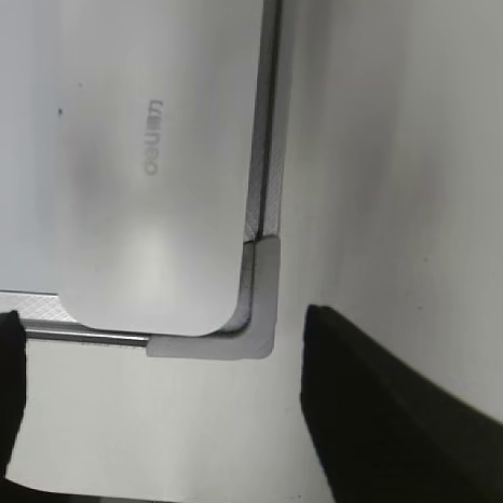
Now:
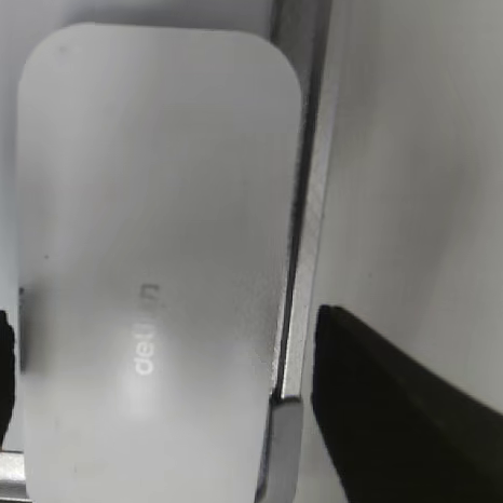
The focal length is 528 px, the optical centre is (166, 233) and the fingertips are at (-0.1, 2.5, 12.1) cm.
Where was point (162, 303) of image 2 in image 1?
[165, 116]
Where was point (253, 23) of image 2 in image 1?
out of view
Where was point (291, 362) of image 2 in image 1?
[270, 203]
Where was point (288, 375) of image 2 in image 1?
[268, 215]
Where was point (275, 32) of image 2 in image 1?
out of view
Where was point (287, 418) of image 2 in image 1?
[267, 249]
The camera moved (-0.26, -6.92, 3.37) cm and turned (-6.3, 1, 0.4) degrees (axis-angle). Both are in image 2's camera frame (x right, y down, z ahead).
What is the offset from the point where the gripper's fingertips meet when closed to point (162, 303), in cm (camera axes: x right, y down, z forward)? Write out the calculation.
Same point in image 1: (165, 116)
Lens distortion: small
With the camera's turn undone = (165, 116) rotated by (6.3, -1, -0.4) degrees = (155, 53)
Disparity in y = 53 - 303 = -250 px
Pixels from centre = 53 - 233 = -180 px
Depth = (focal length * move down - pixels from centre * move ahead) / disparity = (528 * (-6.92) - (-180) * 3.37) / (-250) = (-3653.76 - (-606.6)) / (-250) = -3047.16 / (-250) = 12.2 cm
Right of the camera = (x - centre x) * depth / focal length = (162 - 166) * 12.2 / 528 = -0.1 cm
Down from the camera = (y - centre y) * depth / focal length = (303 - 233) * 12.2 / 528 = 1.6 cm
From the fingertips = (right, down, depth) - fingertips = (-0.1, 1.6, 12.2) - (-0.1, 2.5, 12.1) = (0.0, -0.9, 0.1) cm
Between the fingers? yes
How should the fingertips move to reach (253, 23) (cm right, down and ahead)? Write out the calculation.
Same point in image 1: out of view, so can't triangulate
Depth ≈ 13.2 cm
Right of the camera = (x - centre x) * depth / focal length = (253 - 166) * 13.2 / 528 = 2.2 cm
Down from the camera = (y - centre y) * depth / focal length = (23 - 233) * 13.2 / 528 = -5.2 cm
From the fingertips = (right, down, depth) - fingertips = (2.2, -5.2, 13.2) - (-0.1, 2.5, 12.1) = (2.3, -7.7, 1.1) cm
Between the fingers? no
